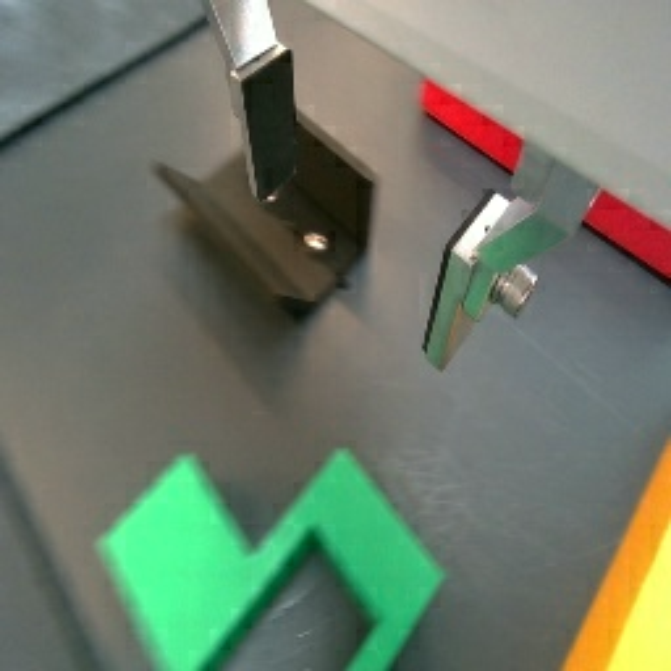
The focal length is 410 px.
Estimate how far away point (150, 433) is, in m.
0.230
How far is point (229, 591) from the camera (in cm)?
17.0
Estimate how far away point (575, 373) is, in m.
0.247
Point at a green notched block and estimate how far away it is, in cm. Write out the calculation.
Position in the image: (187, 577)
Endpoints: (106, 560), (433, 560)
Size in pixels = 433 - 106 = 327 px
Real size ≈ 14.1 cm
Depth = focal length × real size / size in pixels = 410 × 14.1 / 327 = 17.7 cm
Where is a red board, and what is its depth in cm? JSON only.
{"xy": [625, 226], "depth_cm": 27.7}
